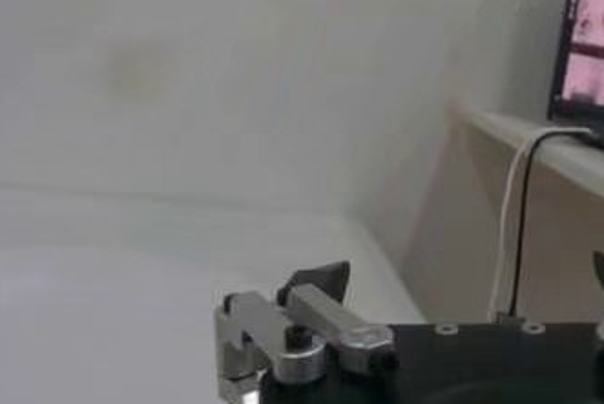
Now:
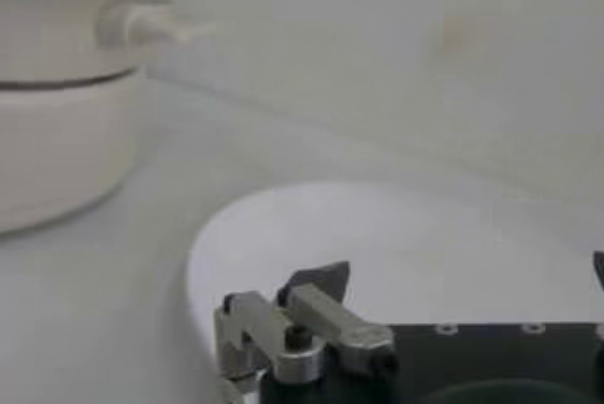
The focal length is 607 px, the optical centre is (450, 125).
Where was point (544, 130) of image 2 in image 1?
[250, 147]
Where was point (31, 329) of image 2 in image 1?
out of view
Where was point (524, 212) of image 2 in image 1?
[228, 239]
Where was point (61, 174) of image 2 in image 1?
out of view
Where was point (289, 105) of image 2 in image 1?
out of view
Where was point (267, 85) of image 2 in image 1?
out of view
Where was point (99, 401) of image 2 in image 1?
out of view
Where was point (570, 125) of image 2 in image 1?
[276, 137]
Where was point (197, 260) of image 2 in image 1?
out of view
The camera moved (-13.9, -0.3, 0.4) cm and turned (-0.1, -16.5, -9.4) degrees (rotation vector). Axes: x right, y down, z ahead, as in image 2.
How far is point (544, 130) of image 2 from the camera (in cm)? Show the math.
Match in image 1: (250, 147)
Lens distortion: small
With the camera's turn undone = (250, 147) rotated by (0.1, 16.5, 9.4) degrees = (430, 127)
Disparity in x = 430 - 544 = -114 px
Pixels from centre = 430 - 450 = -20 px
Depth = (focal length · move right - pixels from centre · move ahead) / disparity = (607 · (-13.9) - (-20) · 0.4) / (-114) = (-8437.3 - (-8)) / (-114) = -8429.3 / (-114) = 73.9 cm
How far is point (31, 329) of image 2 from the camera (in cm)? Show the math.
Match in image 1: out of view, so can't triangulate
Depth by eye ≈ 27.7 cm
